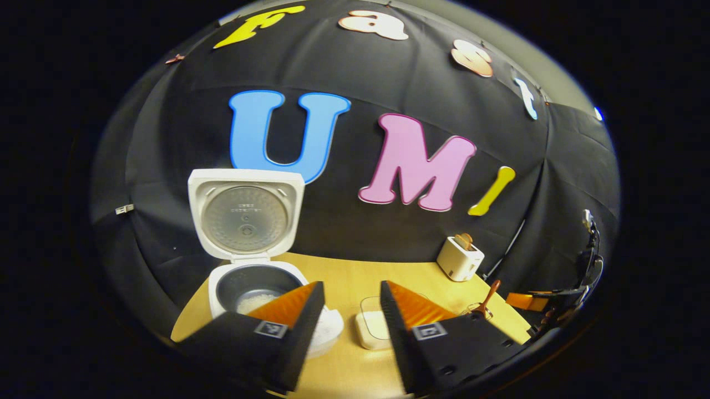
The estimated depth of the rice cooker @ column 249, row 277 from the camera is 14 inches.
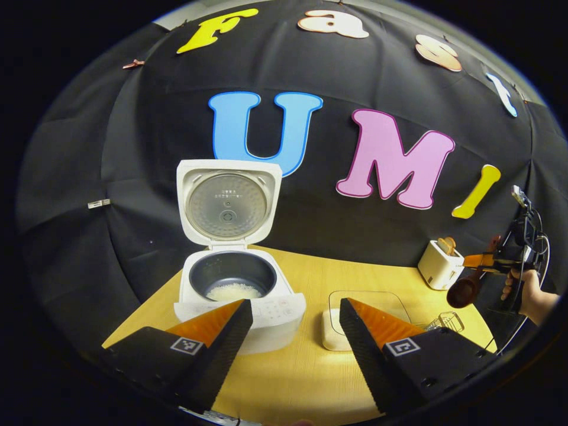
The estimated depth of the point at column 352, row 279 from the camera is 25 inches.
